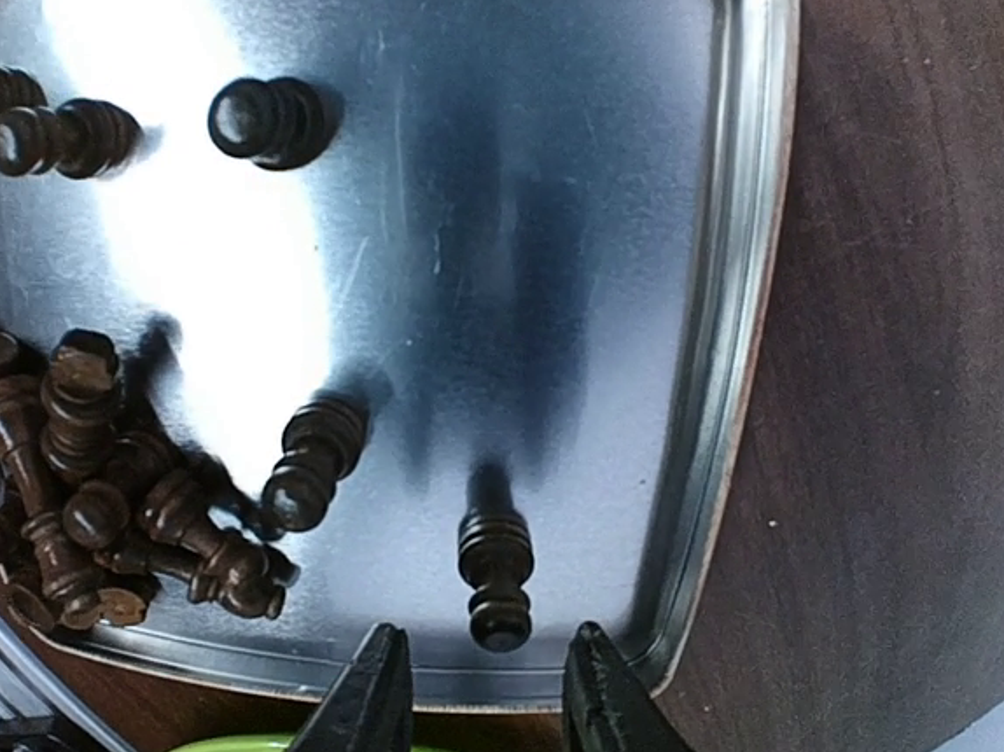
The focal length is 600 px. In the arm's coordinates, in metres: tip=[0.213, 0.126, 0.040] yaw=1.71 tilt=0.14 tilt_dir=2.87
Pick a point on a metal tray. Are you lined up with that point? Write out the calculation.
Metal tray: at (522, 256)
Going straight down, the gripper lands at: (485, 636)
Gap right in the picture ~ 0.009 m
Gap up in the picture ~ 0.062 m
Picture right, in the arm's axes = (cos(yaw), sin(yaw)) = (cos(1.71), sin(1.71)) = (-0.139, 0.990)
Picture up, in the arm's axes = (-sin(yaw), cos(yaw)) = (-0.990, -0.139)
Move = gap right * picture right + gap up * picture up = 0.009 * (-0.139, 0.990) + 0.062 * (-0.990, -0.139) = (-0.063, 0.000) m
New position = tip + move = (0.213, 0.126) + (-0.063, 0.000) = (0.150, 0.126) m
Length of the move = sqrt((-0.063)**2 + 0.000**2) = 0.063 m
Lined up (within 0.02 m)? 0.063 >= 0.02, so no
